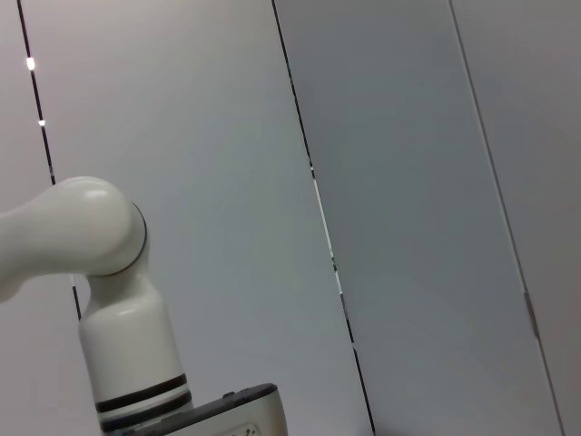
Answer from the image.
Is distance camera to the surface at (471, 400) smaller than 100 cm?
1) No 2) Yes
2
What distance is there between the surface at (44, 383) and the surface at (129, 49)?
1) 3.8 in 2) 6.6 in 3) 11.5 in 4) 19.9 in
4
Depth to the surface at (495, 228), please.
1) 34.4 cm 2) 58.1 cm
2
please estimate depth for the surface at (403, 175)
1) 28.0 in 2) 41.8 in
1
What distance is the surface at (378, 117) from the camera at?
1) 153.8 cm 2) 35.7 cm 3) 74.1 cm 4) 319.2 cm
3
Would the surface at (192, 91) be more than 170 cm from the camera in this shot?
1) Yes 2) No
2
